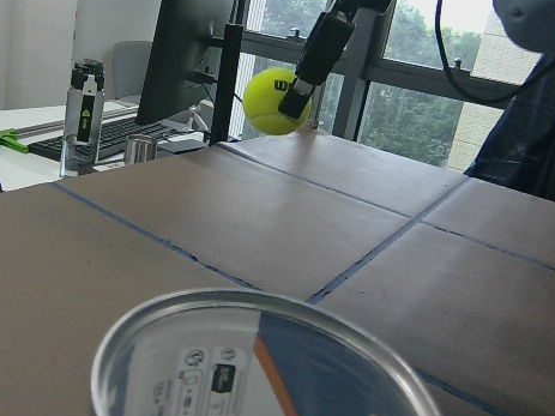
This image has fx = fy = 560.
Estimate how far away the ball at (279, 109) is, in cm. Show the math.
Actual size ≈ 6.2 cm
Edge pixels: (257, 73), (292, 131)
Apparent size = √((292 − 257)² + (131 − 73)²) = 68 px
Depth = focal length × actual size ÷ apparent size = 560 × 6.2 ÷ 68 = 51.1 cm
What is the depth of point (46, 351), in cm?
43.8
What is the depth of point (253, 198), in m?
0.85
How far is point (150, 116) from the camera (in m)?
1.06
